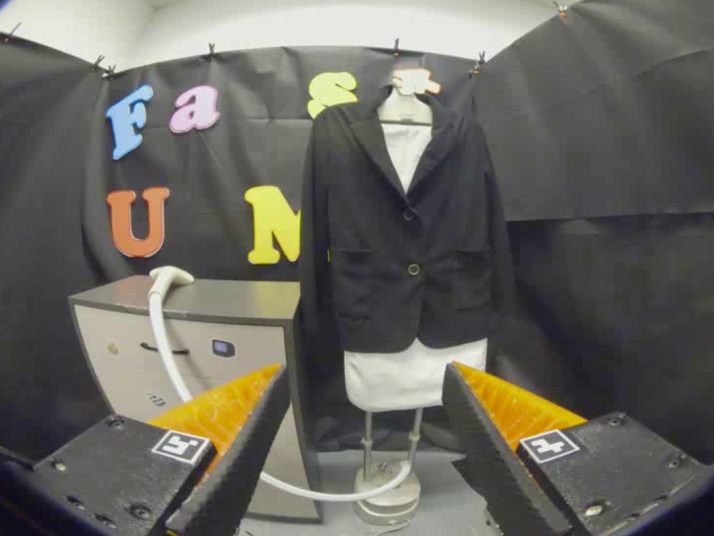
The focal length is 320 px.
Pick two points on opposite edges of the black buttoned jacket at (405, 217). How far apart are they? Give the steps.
Real span ≈ 45.3 cm
Opposite edges: (300, 223), (503, 212)
Span in the image = √((503 − 300)² + (223 − 212)²) = 203 px
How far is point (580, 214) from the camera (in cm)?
68.3
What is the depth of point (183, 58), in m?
0.92
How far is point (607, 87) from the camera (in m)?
0.52
